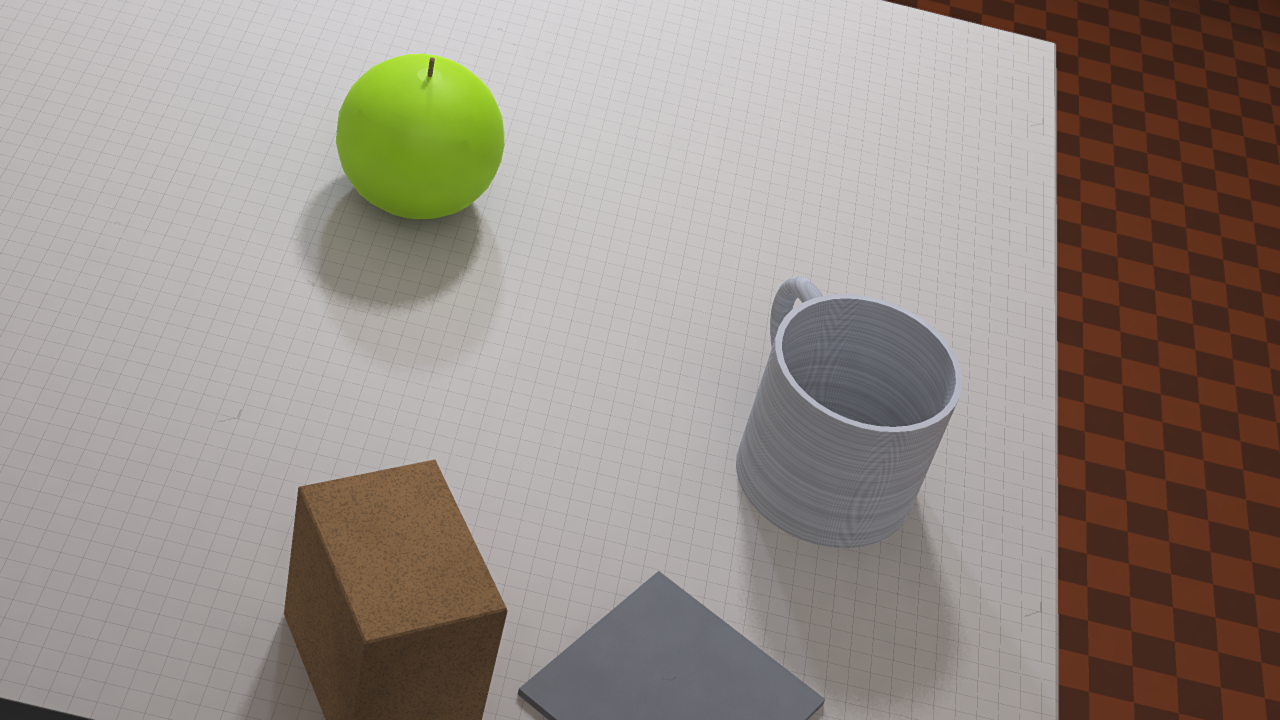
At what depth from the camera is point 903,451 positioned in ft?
2.96

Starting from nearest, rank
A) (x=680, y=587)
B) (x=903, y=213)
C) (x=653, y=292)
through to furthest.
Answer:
(x=680, y=587) < (x=653, y=292) < (x=903, y=213)

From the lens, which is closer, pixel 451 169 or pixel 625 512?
pixel 625 512

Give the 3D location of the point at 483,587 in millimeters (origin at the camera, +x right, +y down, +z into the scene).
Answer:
(-59, 86, 782)

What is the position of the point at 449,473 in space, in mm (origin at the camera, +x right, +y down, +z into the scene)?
(-86, 51, 929)

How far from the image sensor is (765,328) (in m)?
1.04

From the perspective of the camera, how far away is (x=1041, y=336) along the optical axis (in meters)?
1.07

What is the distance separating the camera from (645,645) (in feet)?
2.88

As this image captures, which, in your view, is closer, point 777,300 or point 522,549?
point 522,549

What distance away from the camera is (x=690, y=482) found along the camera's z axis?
953 mm

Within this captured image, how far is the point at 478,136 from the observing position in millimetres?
1004

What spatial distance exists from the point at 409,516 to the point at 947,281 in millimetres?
397

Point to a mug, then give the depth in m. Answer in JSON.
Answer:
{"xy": [858, 379], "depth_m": 0.980}

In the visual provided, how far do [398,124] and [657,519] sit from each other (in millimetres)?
229

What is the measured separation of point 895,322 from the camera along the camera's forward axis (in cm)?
95.1

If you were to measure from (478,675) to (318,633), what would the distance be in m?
0.07

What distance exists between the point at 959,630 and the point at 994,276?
0.814 feet

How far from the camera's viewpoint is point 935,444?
918mm
